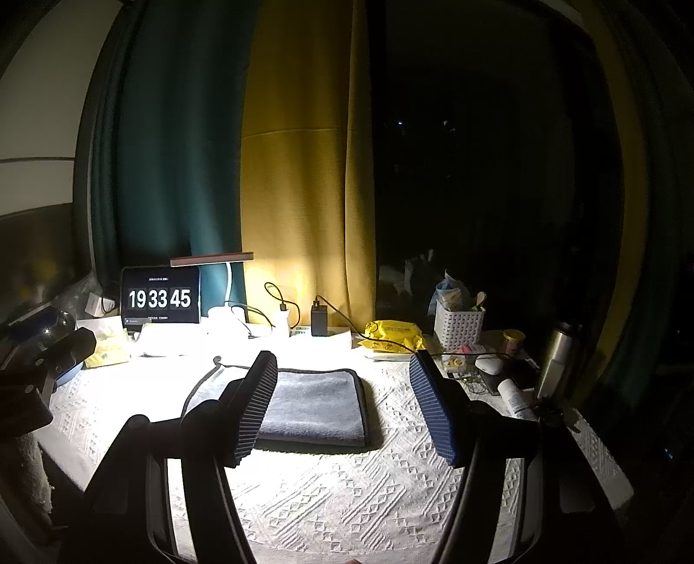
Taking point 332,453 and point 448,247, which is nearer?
point 332,453

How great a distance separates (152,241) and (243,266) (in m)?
0.301

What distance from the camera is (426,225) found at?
626 millimetres

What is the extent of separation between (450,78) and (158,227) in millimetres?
875

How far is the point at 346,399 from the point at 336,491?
17.7 cm

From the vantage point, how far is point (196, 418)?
6.6 centimetres

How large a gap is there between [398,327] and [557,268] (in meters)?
0.549

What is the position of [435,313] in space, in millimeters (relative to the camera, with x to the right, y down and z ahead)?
(233, 73, 648)

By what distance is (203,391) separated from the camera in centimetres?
39.6

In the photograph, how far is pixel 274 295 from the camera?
65.8 centimetres

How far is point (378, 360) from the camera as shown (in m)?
0.568

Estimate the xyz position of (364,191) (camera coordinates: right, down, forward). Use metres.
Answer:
(0.046, -0.210, 0.571)

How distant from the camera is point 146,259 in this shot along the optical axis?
62.0 centimetres

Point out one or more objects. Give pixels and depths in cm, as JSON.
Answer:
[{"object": "steel flask", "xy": [560, 360], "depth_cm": 33.5}]

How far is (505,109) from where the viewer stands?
19.53 inches

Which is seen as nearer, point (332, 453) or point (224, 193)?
point (332, 453)

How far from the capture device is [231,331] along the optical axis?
610 millimetres
